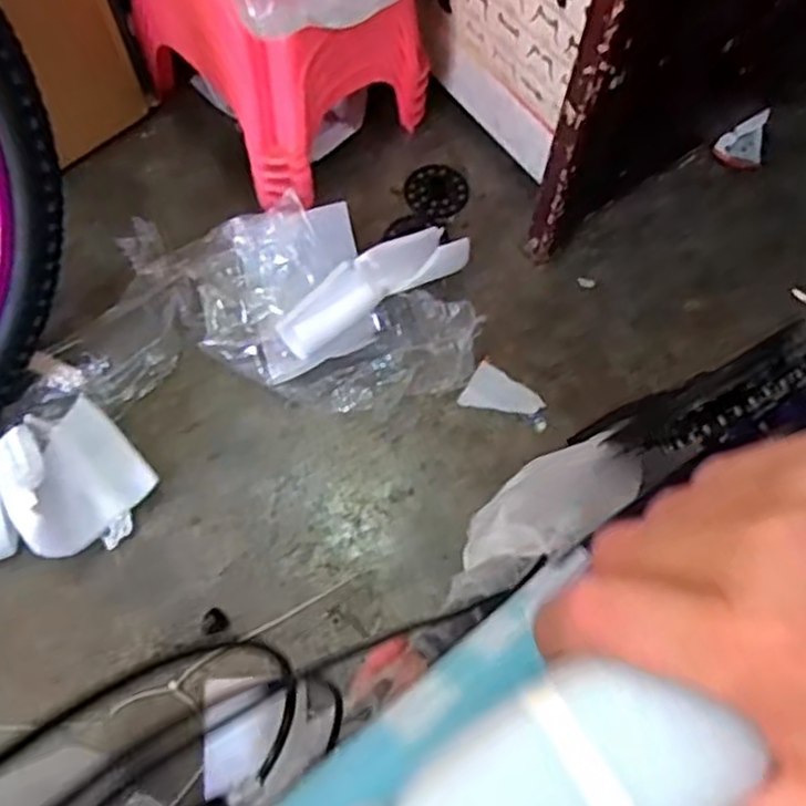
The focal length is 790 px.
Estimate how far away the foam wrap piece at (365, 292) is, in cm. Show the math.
Endpoints: (283, 343), (468, 237)
True size ≈ 21.7 cm
Size in pixels = √((468 - 283)² + (343 - 237)²) = 213 px
Depth = focal length · true size / size in pixels = 790 · 21.7 / 213 = 80.5 cm
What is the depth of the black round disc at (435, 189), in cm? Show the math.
Endpoints: (402, 191), (469, 191)
True size ≈ 8.0 cm
Size in pixels = 469 - 402 = 67 px
Depth = focal length · true size / size in pixels = 790 · 8.0 / 67 = 94.3 cm
